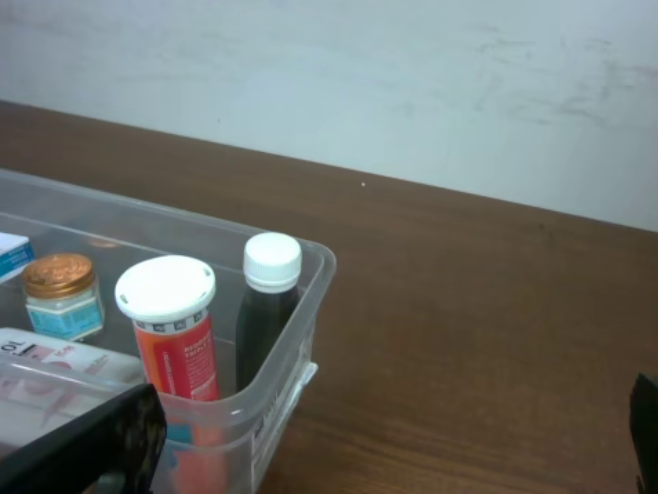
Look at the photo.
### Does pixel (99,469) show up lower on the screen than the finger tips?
Yes.

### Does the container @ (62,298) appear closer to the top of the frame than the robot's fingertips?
Yes.

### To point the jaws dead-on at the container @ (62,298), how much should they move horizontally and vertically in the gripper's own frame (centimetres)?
You'd move 20.2 cm to the left and 7.7 cm down.

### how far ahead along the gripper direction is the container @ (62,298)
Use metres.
0.168 m along the approach axis.

